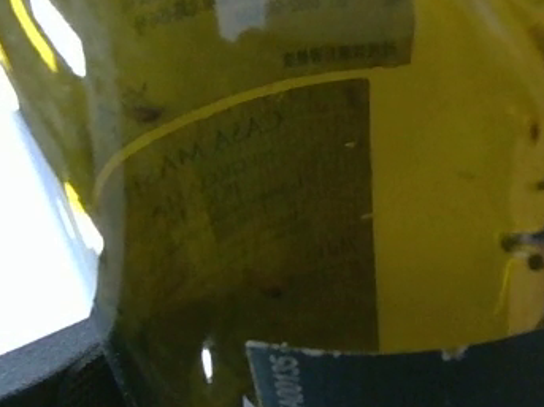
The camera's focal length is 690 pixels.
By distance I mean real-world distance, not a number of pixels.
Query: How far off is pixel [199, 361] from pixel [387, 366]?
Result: Somewhere around 2.0 centimeters.
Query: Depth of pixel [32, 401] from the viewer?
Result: Roughly 7.6 centimeters.
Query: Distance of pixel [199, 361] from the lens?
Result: About 7.1 centimeters.
